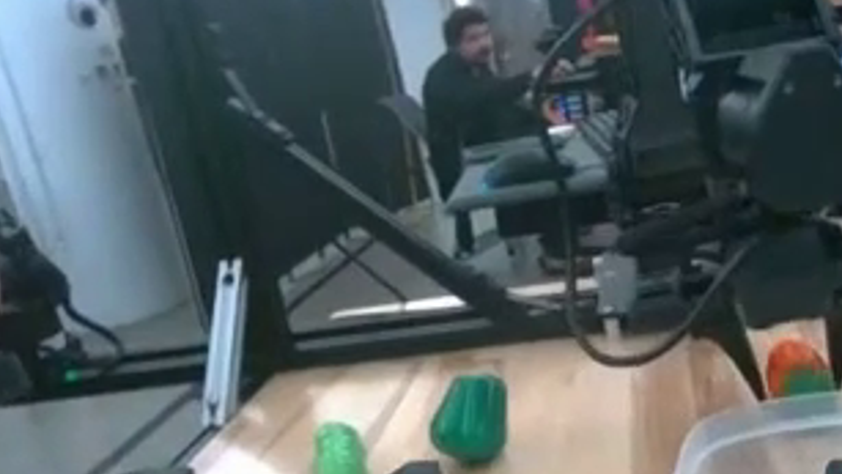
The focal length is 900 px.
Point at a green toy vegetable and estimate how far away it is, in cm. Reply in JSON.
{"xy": [473, 409], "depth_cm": 55.2}
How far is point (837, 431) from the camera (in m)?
0.45
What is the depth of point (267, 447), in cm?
64.0
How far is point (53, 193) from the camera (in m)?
3.74
